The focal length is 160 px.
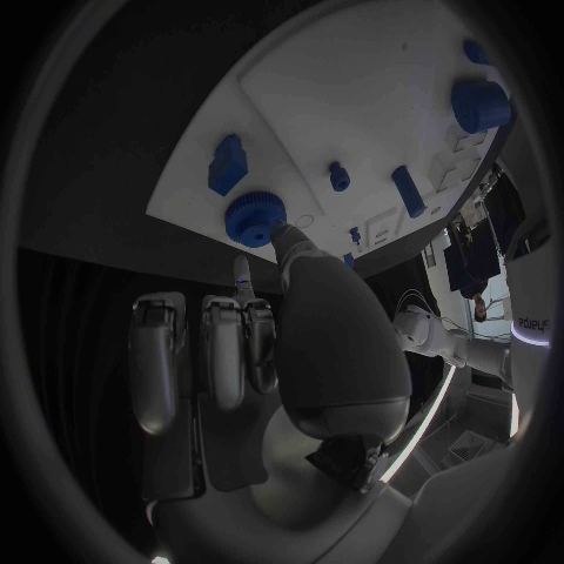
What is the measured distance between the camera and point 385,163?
0.100 metres

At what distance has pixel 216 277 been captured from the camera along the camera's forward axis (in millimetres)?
275

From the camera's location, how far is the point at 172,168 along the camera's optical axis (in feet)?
0.266

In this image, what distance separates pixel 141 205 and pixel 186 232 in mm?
54

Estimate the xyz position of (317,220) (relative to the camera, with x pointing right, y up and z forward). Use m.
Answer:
(0.048, 0.060, 0.184)

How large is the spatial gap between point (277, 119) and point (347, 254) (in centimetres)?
29.5

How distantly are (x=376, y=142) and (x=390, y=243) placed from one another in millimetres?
336

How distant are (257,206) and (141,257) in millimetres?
162

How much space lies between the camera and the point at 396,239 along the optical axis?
30.8 cm

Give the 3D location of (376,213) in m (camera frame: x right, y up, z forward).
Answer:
(0.142, 0.079, 0.194)

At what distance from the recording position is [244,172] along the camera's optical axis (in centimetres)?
7.5

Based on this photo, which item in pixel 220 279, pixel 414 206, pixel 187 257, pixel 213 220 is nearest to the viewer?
pixel 414 206

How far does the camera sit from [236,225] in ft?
0.440

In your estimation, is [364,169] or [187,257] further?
[187,257]

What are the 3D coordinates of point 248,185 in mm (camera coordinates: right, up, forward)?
(-24, 62, 117)

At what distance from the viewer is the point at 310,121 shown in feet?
0.221

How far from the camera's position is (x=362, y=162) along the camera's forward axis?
0.325 ft

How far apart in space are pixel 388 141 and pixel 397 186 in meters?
0.042

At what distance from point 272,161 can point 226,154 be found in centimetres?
4.1

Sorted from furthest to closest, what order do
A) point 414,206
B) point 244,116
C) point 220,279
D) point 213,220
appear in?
point 220,279 > point 213,220 > point 414,206 > point 244,116

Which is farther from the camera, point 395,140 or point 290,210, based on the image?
point 290,210

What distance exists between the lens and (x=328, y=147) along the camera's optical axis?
0.277 ft

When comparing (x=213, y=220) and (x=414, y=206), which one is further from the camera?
(x=213, y=220)
